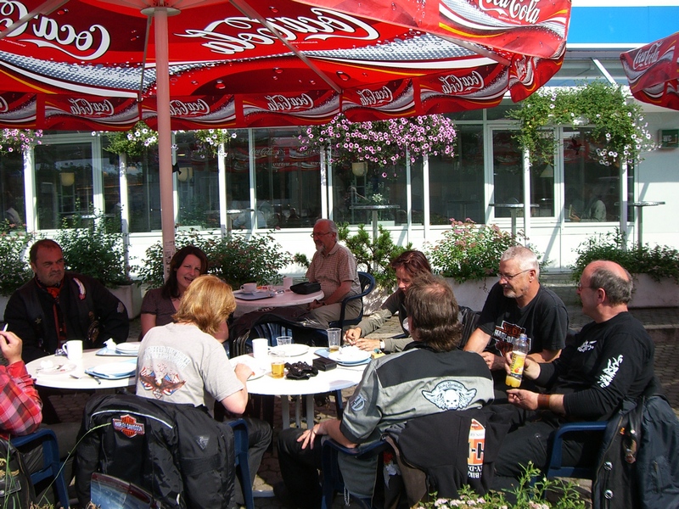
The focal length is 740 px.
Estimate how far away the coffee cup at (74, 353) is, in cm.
396.1
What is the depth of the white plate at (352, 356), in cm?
377.9
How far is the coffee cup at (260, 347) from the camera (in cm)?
377.2
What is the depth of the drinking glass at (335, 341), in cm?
394.1
